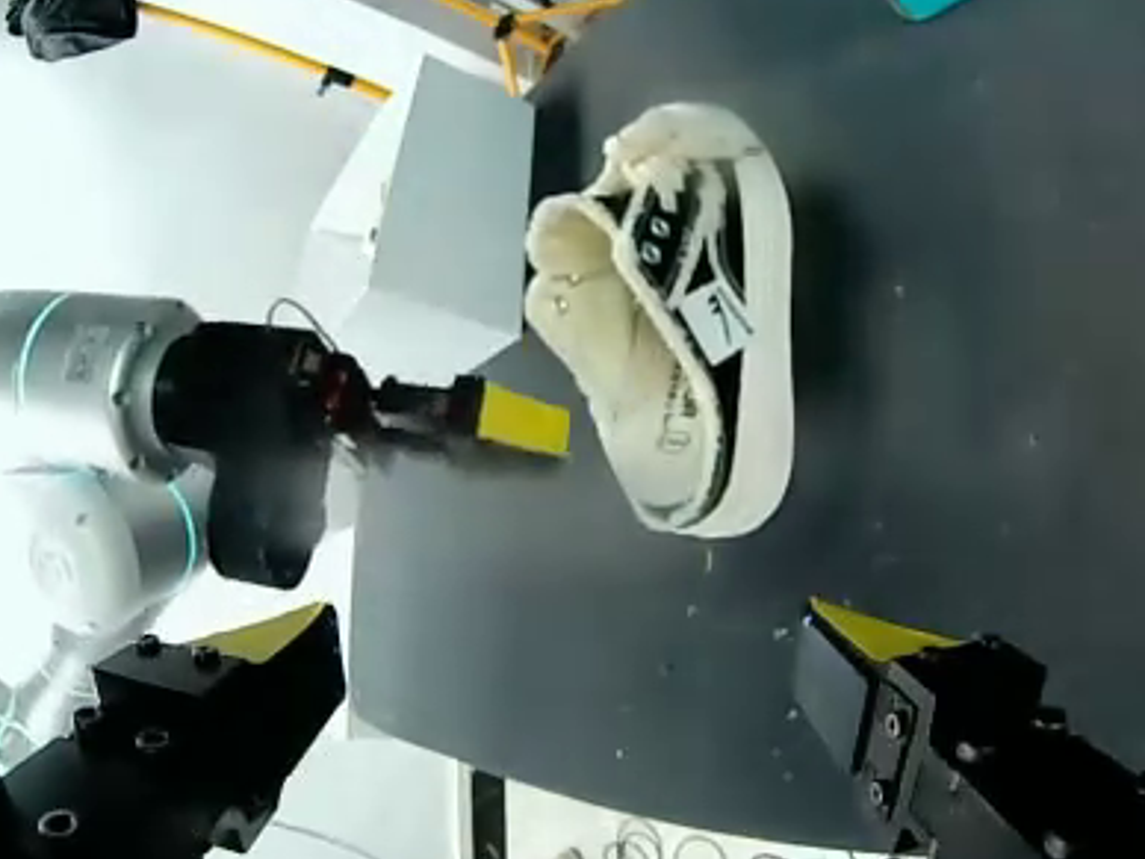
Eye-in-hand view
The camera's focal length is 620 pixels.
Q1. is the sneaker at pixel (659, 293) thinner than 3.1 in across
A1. no

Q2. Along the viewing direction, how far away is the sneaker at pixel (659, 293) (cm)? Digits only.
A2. 27.1

